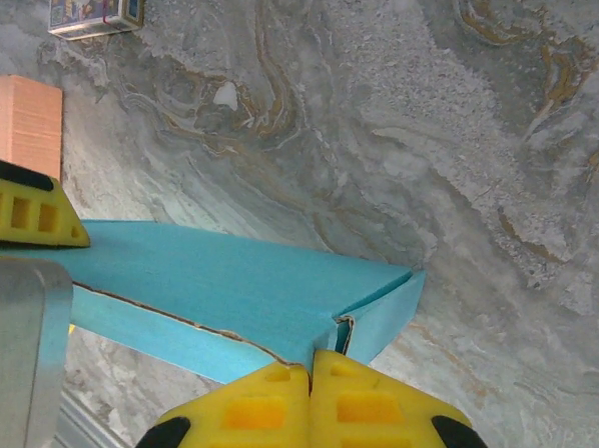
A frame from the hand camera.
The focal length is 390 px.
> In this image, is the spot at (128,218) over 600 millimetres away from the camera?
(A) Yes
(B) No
(B) No
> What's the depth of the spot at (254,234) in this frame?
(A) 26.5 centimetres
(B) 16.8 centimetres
(A) 26.5 centimetres
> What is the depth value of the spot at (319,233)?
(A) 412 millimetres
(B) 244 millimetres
(B) 244 millimetres
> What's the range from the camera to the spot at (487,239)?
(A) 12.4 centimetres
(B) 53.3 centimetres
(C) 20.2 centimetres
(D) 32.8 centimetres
(C) 20.2 centimetres
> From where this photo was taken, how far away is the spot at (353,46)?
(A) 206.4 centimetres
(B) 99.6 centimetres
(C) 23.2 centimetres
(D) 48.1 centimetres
(C) 23.2 centimetres
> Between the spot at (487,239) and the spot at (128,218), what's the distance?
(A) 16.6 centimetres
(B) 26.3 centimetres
(B) 26.3 centimetres
